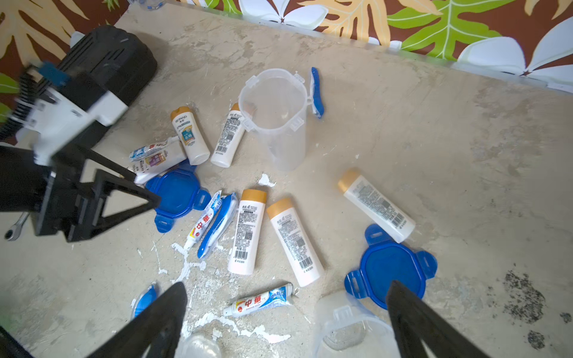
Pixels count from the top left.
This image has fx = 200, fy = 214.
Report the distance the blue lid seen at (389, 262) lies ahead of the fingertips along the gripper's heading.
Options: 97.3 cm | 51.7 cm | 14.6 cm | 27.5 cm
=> 14.6 cm
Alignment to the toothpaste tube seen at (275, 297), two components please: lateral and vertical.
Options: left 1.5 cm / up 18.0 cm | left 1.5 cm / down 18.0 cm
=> left 1.5 cm / down 18.0 cm
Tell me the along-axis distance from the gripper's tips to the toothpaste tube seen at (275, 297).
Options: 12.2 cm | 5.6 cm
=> 12.2 cm
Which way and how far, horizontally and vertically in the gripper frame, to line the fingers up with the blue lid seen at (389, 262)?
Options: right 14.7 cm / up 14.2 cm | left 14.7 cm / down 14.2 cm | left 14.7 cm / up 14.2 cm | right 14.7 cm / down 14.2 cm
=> right 14.7 cm / down 14.2 cm
